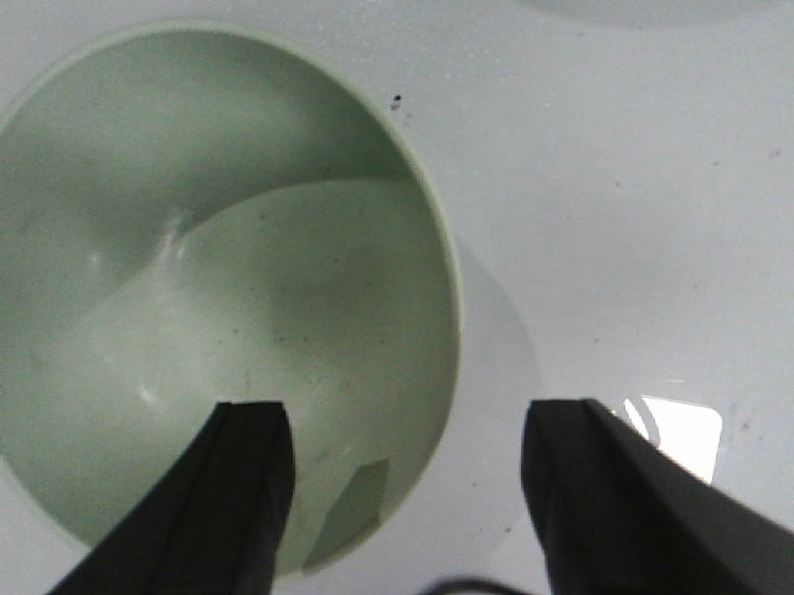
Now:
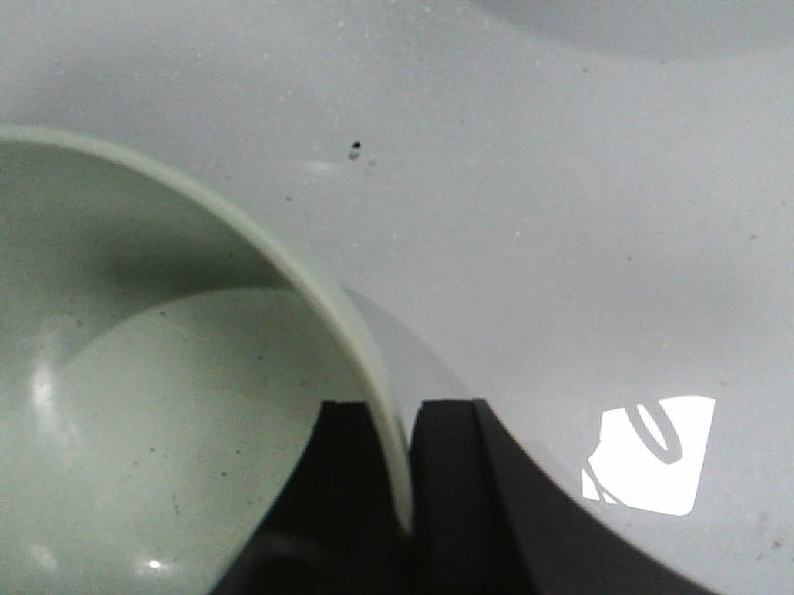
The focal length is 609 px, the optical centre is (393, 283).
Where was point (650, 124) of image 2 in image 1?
[631, 74]
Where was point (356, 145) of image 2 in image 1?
[397, 98]
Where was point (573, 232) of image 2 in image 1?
[571, 163]
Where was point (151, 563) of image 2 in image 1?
hidden
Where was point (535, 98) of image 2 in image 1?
[539, 56]
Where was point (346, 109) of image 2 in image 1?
[386, 69]
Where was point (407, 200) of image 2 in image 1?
[435, 141]
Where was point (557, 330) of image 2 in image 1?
[559, 245]
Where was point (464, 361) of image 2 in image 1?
[482, 274]
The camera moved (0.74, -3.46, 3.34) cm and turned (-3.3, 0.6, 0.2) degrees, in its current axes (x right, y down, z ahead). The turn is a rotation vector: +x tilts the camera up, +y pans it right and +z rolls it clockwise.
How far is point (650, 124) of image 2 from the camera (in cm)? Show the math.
Match in image 1: (631, 74)
Lens distortion: small
Corrected for the turn = (631, 74) rotated by (3.3, -0.6, -0.2) degrees = (628, 34)
Disparity in y = 34 - 124 = -90 px
Pixels from centre = 34 - 283 = -249 px
Depth = (focal length * move down - pixels from centre * move ahead) / disparity = (609 * (-3.46) - (-249) * 3.34) / (-90) = (-2107.14 - (-831.66)) / (-90) = -1275.48 / (-90) = 14.2 cm
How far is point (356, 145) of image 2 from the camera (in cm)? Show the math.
Match in image 1: (397, 98)
Lens distortion: small
Corrected for the turn = (397, 98) rotated by (3.3, -0.6, -0.2) degrees = (390, 59)
Disparity in y = 59 - 145 = -86 px
Pixels from centre = 59 - 283 = -224 px
Depth = (focal length * move down - pixels from centre * move ahead) / disparity = (609 * (-3.46) - (-224) * 3.34) / (-86) = (-2107.14 - (-748.16)) / (-86) = -1358.98 / (-86) = 15.8 cm
